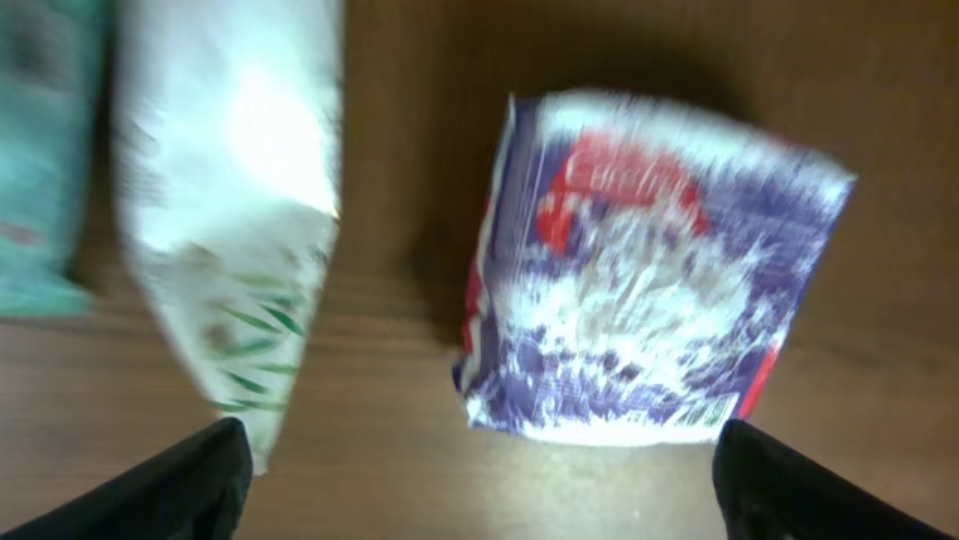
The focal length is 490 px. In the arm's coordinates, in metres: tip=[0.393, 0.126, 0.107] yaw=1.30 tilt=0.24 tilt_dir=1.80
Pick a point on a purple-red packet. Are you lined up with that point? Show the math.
Purple-red packet: pixel (664, 212)
Spot straight below the gripper: (417, 264)
Gap right in the picture ≈ 0.071 m
Gap up in the picture ≈ 0.033 m
Picture right, in the arm's axes = (cos(yaw), sin(yaw)) = (cos(1.30), sin(1.30)) = (0.267, 0.964)
Picture up, in the arm's axes = (-sin(yaw), cos(yaw)) = (-0.964, 0.267)
Move = gap right · picture right + gap up · picture up = 0.071 · (0.267, 0.964) + 0.033 · (-0.964, 0.267) = (-0.013, 0.077) m
Goal = tip + move = (0.393, 0.126) + (-0.013, 0.077) = (0.380, 0.203) m
Length of the move = √((-0.013)² + 0.077²) = 0.078 m
Lined up (within 0.02 m)? 0.078 ≥ 0.02, so no
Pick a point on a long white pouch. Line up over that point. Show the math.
Long white pouch: pixel (228, 66)
Spot straight below the gripper: (417, 264)
Gap right in the picture ≈ -0.054 m
Gap up in the picture ≈ 0.074 m
Picture right, in the arm's axes = (cos(yaw), sin(yaw)) = (cos(1.30), sin(1.30)) = (0.267, 0.964)
Picture up, in the arm's axes = (-sin(yaw), cos(yaw)) = (-0.964, 0.267)
Move = gap right · picture right + gap up · picture up = -0.054 · (0.267, 0.964) + 0.074 · (-0.964, 0.267) = (-0.086, -0.032) m
Goal = tip + move = (0.393, 0.126) + (-0.086, -0.032) = (0.307, 0.094) m
Length of the move = √((-0.086)² + (-0.032)²) = 0.092 m
Lined up before moving (within 0.02 m)? 0.092 ≥ 0.02, so no
